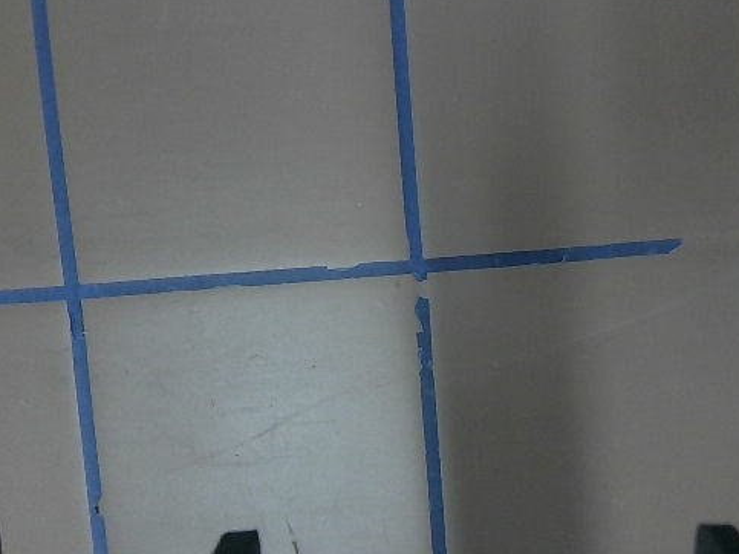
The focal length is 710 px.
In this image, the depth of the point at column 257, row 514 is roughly 20 inches.
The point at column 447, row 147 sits 19 inches from the camera.
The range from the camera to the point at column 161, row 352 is 20 inches.
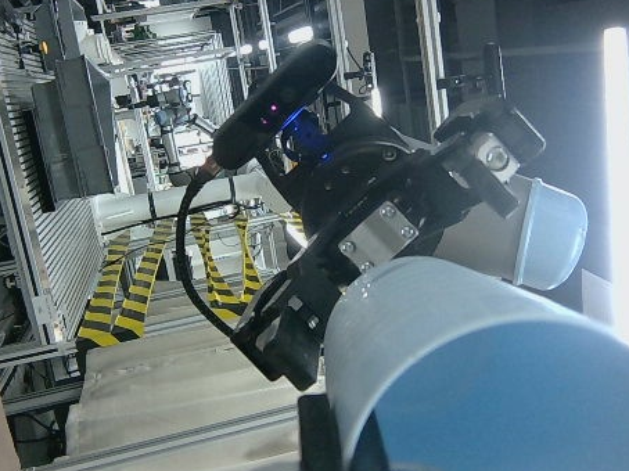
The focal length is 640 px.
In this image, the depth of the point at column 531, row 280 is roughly 16 inches.
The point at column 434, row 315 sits 6 inches from the camera.
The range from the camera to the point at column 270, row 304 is 11 inches.
